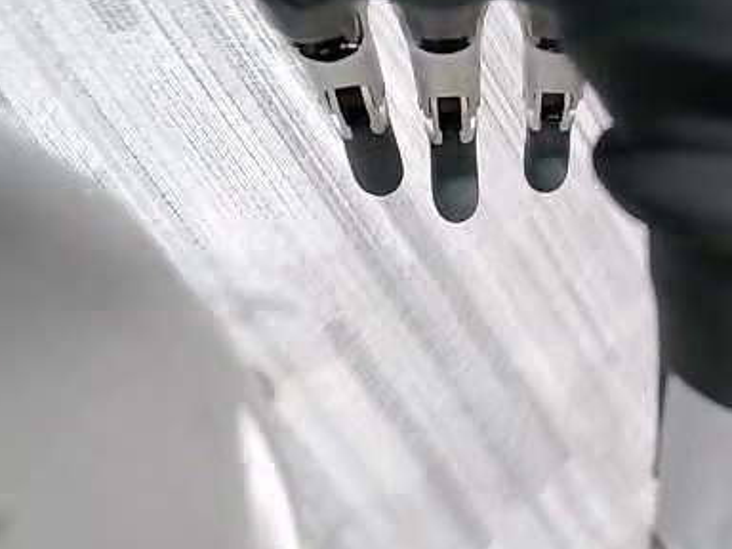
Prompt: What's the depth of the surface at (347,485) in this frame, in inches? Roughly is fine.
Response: Approximately 23 inches.

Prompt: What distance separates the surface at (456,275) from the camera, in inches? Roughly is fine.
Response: Approximately 26 inches.

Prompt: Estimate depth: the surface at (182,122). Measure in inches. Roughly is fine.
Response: Approximately 22 inches.

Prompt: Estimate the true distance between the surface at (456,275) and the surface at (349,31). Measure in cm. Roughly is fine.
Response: Approximately 58 centimetres.

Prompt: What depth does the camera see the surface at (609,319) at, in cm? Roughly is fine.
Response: Approximately 73 centimetres.

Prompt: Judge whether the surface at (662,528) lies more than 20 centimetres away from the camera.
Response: No.

